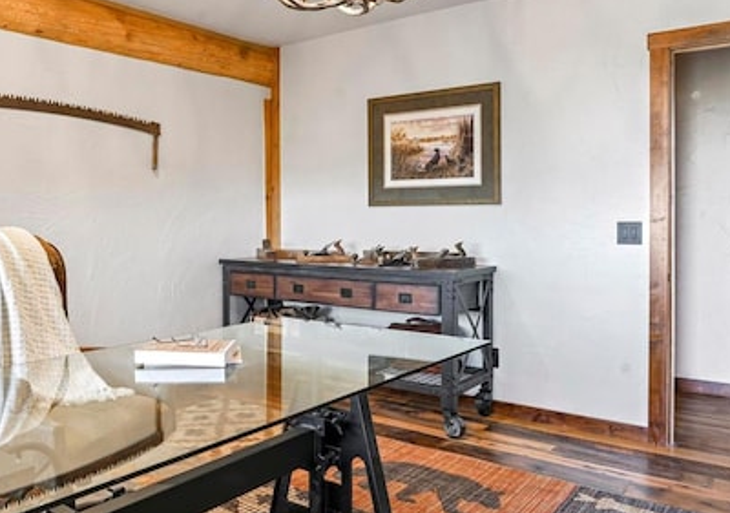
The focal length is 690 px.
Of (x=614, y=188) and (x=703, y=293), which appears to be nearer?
(x=614, y=188)

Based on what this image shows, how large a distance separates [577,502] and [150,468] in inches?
82.9

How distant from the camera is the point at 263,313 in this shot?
4.68 meters

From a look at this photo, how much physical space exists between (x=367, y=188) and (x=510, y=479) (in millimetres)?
2237

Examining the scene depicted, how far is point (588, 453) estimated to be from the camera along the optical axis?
11.4ft

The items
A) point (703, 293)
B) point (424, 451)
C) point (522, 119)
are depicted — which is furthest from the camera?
point (703, 293)

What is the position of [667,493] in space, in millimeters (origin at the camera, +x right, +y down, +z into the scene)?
(1238, 981, 2974)

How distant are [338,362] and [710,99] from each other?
3725 mm

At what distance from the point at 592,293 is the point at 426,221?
3.61ft

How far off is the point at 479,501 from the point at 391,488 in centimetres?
36

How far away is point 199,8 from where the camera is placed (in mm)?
4064

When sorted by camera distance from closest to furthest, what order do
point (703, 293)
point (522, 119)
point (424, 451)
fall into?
point (424, 451), point (522, 119), point (703, 293)

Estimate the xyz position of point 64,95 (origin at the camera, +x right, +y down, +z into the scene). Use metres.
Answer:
(-1.66, -0.89, 3.67)

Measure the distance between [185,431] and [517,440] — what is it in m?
2.56

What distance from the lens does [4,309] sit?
2307mm

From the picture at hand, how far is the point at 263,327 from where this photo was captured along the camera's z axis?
2845 mm

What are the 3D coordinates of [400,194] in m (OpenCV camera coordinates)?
(0.22, -0.41, 4.53)

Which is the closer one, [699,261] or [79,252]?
[79,252]

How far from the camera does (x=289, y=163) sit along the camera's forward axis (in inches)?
199

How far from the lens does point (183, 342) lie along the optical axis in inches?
88.7

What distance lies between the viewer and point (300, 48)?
495 centimetres

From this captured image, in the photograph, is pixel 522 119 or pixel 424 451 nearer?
pixel 424 451

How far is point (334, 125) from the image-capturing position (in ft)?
15.8
